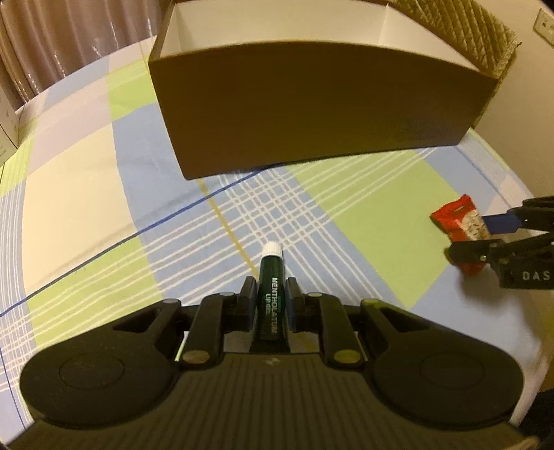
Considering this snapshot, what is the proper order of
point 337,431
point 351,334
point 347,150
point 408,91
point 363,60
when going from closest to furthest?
point 337,431 → point 351,334 → point 363,60 → point 408,91 → point 347,150

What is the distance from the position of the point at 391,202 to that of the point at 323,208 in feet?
0.220

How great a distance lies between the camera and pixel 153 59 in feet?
0.387

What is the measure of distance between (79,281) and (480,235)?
0.347 m

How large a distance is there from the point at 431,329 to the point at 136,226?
0.215 metres

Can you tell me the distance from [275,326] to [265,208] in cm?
11.3

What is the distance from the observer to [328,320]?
0.081 metres

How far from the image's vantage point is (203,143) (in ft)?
0.612

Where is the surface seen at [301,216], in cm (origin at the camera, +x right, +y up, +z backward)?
(2.4, 0.3, -20.9)

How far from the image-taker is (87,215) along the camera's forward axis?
200mm

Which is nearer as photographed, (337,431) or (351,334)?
(337,431)

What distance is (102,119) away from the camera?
0.267 metres

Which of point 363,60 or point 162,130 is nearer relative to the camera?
point 363,60

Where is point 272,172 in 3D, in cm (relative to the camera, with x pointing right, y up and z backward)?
(0.0, 4.3, -23.0)

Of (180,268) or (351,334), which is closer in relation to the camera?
(351,334)

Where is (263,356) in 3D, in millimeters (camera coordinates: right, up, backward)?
(-2, -36, -61)

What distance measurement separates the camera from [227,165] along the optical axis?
0.712 ft

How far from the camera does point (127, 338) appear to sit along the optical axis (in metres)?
0.061

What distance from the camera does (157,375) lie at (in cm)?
4.9

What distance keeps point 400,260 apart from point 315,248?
73 mm

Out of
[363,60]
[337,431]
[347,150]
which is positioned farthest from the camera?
[347,150]

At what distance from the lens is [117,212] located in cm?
20.4

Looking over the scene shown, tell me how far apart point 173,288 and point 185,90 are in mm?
138
